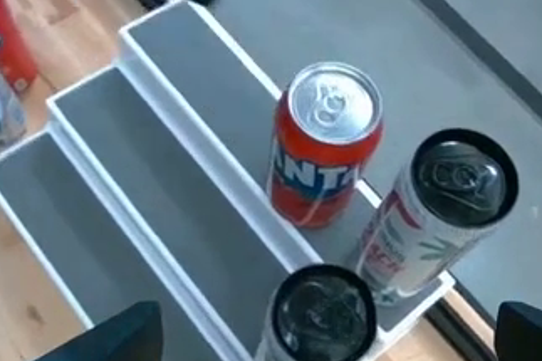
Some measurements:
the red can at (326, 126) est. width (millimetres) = 57
